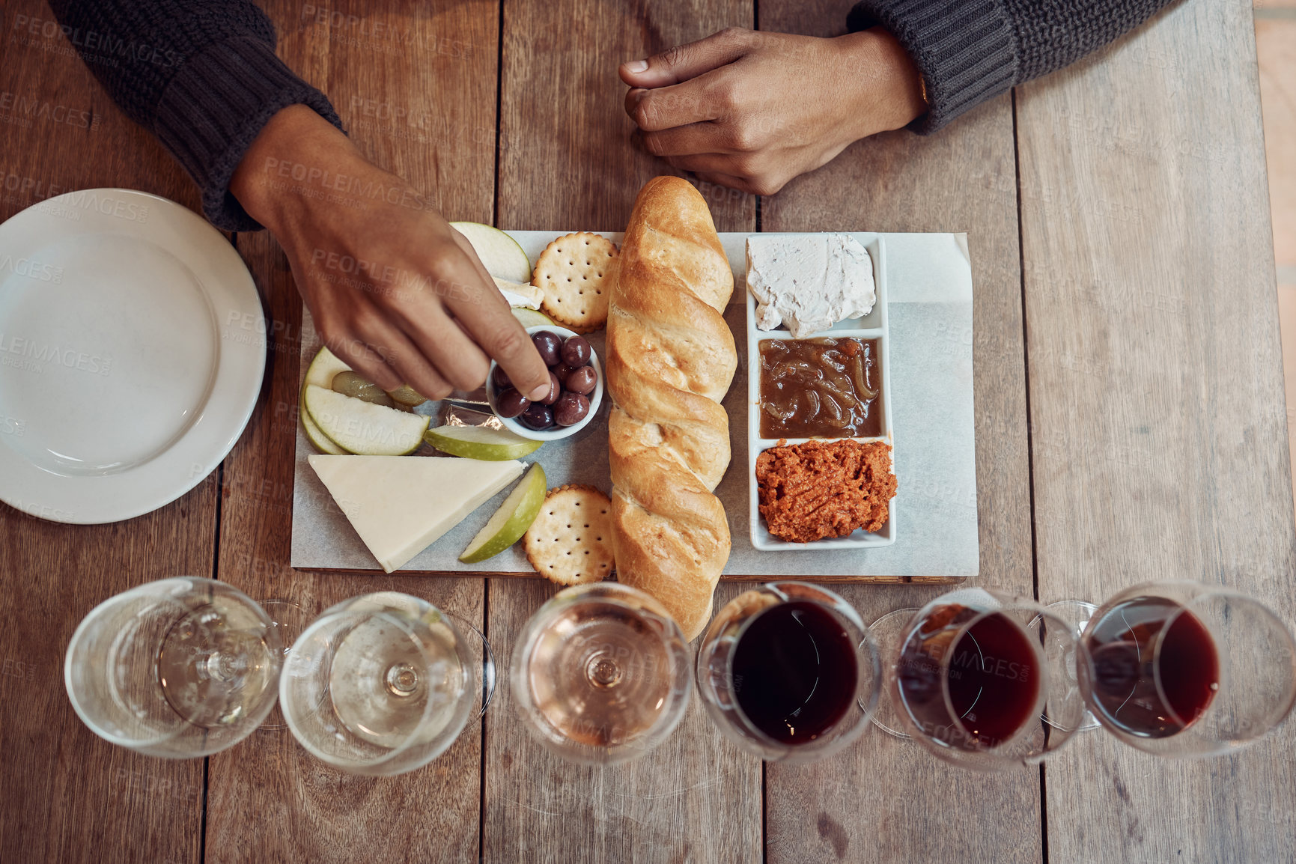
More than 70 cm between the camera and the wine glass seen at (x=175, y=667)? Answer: No
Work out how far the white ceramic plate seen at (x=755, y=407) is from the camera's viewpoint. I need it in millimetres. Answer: 511 mm
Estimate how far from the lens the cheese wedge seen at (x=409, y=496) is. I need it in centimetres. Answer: 52.4 cm
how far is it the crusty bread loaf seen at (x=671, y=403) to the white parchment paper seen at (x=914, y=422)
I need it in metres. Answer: 0.149 m
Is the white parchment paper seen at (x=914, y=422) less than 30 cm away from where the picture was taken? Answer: No
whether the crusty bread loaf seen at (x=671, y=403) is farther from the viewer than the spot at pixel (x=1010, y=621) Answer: Yes
